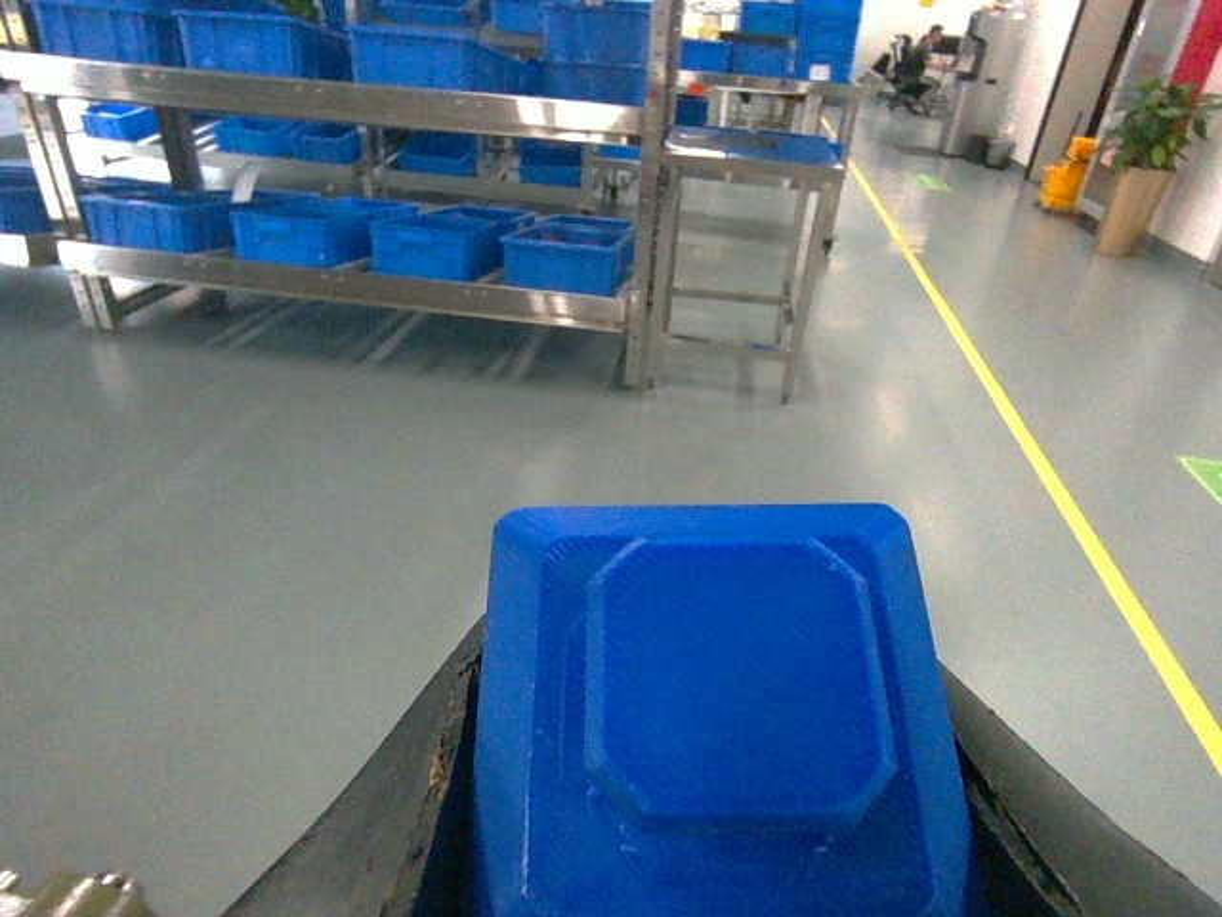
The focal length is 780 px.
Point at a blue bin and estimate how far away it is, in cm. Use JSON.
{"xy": [715, 725], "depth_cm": 6.5}
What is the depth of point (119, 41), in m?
2.092
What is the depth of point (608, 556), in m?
0.072
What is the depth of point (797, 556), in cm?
7.1
